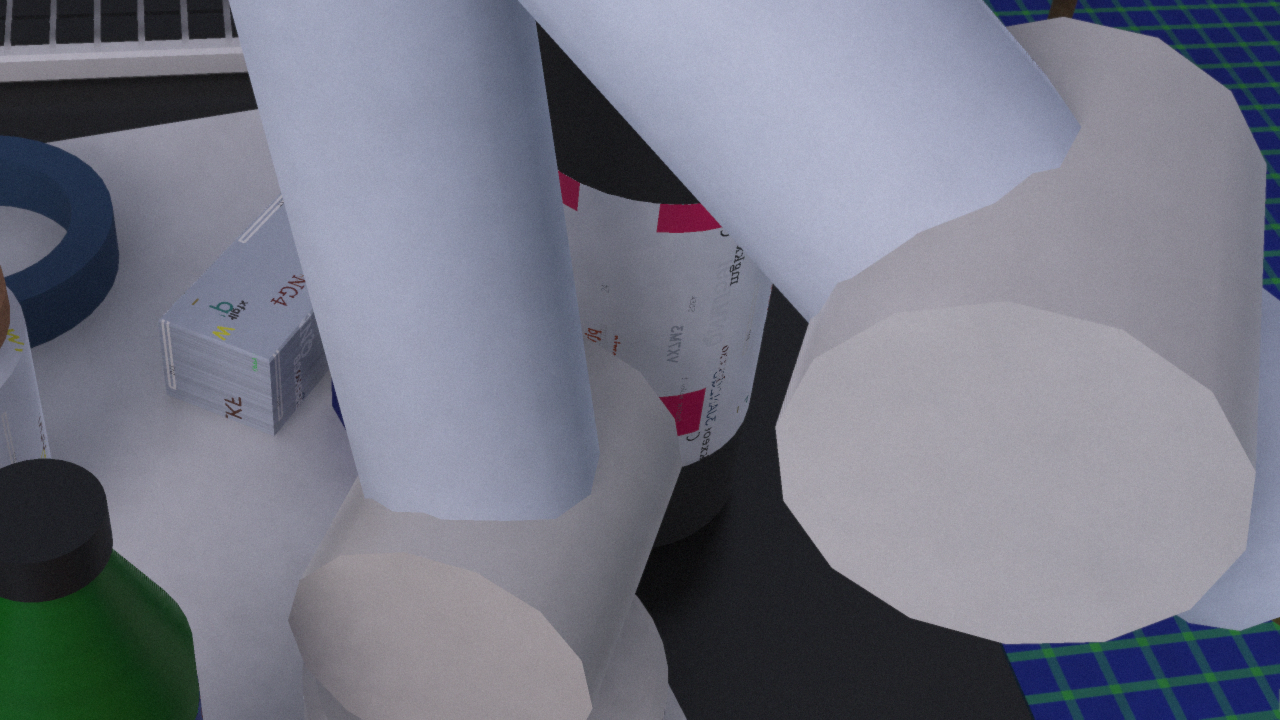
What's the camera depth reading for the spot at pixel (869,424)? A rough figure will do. 317 mm
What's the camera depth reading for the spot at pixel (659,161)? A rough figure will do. 506 mm
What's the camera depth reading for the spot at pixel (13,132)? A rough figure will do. 761 mm
